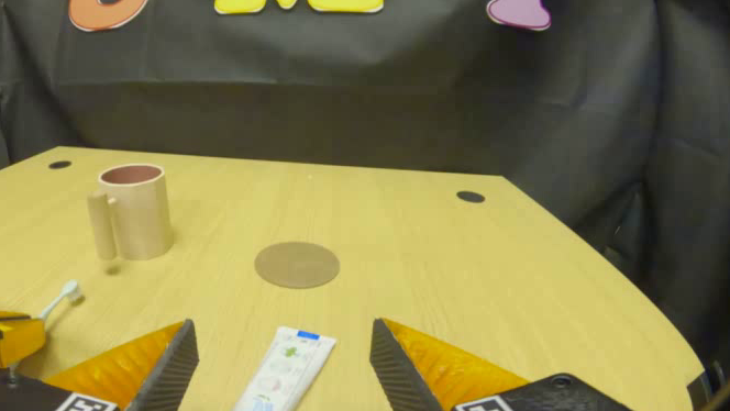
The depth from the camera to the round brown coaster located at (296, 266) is 38.6 cm.
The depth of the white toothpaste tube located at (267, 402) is 20.2 cm.
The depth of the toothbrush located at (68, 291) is 23.8 cm.
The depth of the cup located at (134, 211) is 31.3 cm.
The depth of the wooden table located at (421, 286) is 37.6 cm.
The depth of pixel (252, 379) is 22.3 cm.
